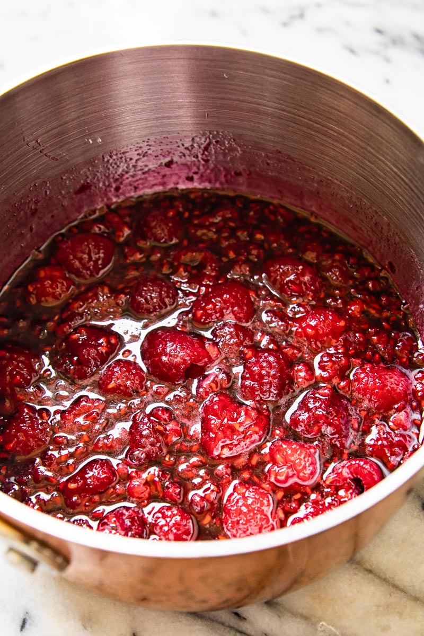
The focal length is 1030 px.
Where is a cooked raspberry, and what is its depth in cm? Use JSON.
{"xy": [230, 426], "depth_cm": 32.4}
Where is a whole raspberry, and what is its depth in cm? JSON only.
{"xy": [174, 355], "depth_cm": 33.7}
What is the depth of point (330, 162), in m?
0.38
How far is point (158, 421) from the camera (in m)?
0.33
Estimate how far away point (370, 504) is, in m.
0.25
